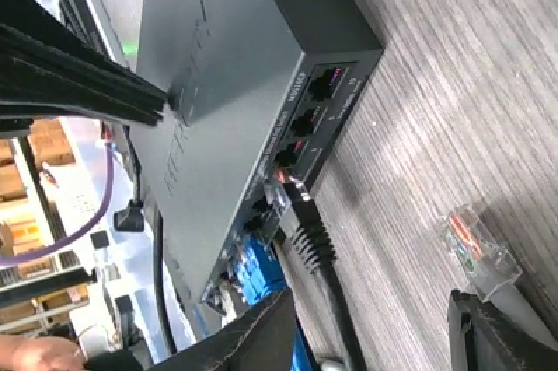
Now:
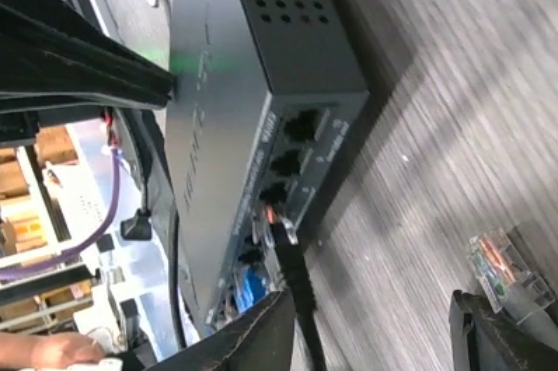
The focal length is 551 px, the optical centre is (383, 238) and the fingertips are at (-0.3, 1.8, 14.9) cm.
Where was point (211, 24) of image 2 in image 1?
[207, 0]
